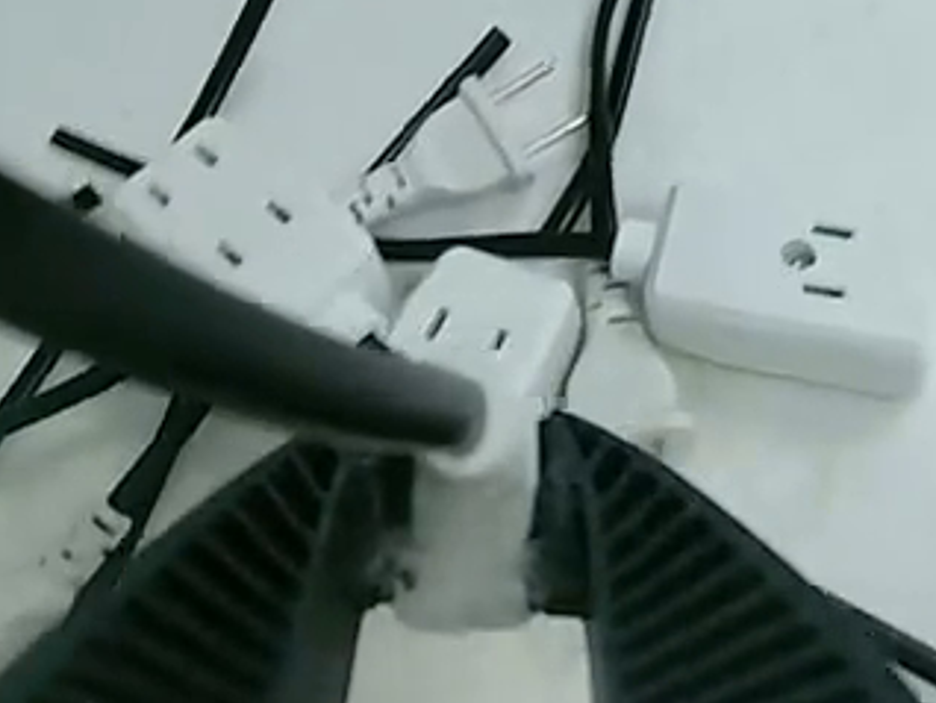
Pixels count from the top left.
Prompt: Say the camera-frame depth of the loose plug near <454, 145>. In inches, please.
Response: 10.8 inches

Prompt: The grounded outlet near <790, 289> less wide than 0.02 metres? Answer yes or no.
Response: no

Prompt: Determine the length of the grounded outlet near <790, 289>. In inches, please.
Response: 2.3 inches

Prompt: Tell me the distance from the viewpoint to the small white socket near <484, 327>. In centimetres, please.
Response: 23.9 centimetres

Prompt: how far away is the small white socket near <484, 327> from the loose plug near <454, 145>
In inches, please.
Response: 1.9 inches

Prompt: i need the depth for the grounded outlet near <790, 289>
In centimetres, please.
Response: 23.7 centimetres

